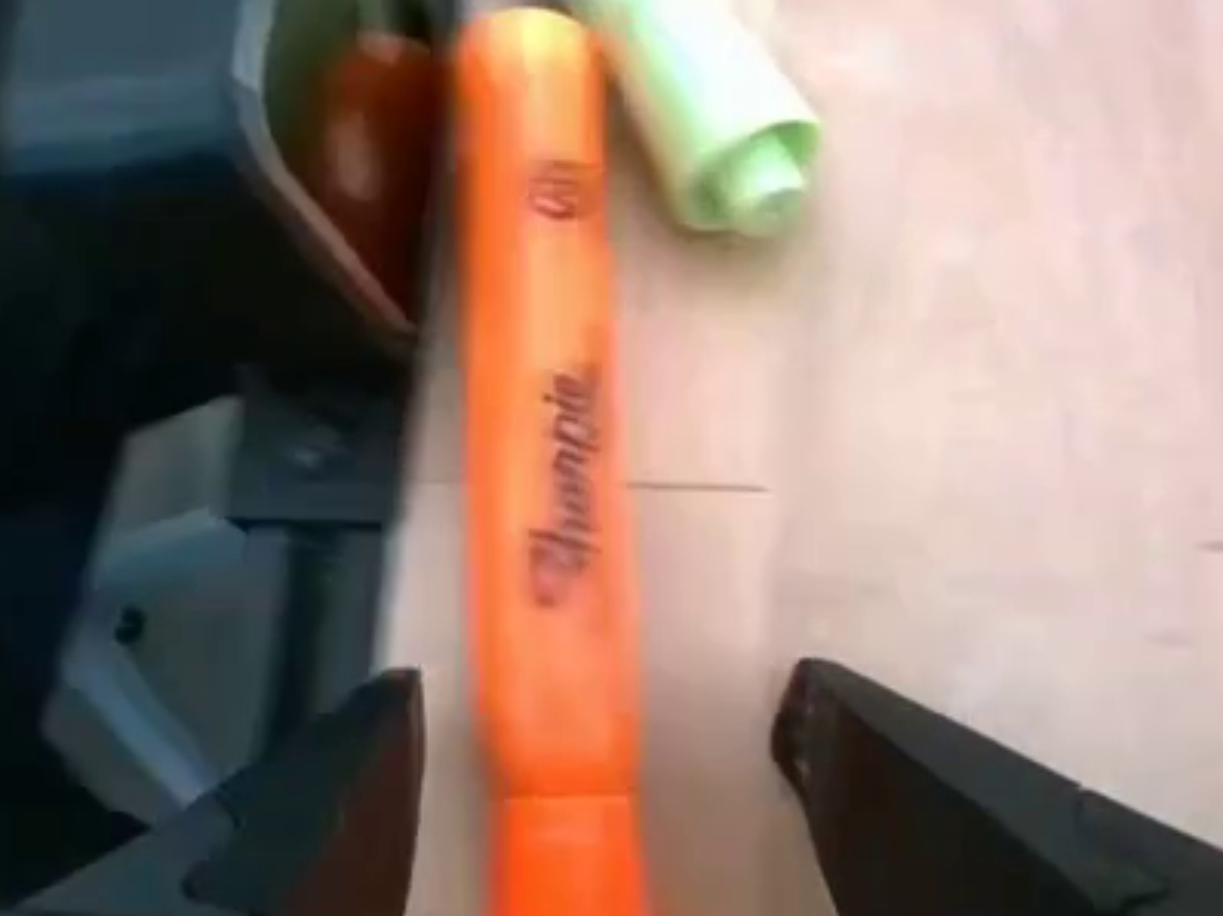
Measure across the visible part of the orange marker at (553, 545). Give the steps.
Real span ~ 1.7 cm
Endpoints: (468, 548), (631, 543)
Apparent span = sqrt((631 - 468)**2 + (548 - 543)**2) = 163 px
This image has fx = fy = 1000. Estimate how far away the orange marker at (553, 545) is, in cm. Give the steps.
Depth = focal length * real span / apparent span = 1000 * 1.7 / 163 = 10.4 cm
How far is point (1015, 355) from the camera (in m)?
0.107
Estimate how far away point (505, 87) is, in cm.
10.9
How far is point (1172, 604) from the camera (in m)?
0.100
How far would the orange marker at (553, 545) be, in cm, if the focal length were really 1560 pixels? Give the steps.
Depth = focal length * real span / apparent span = 1560 * 1.7 / 163 = 16.3 cm
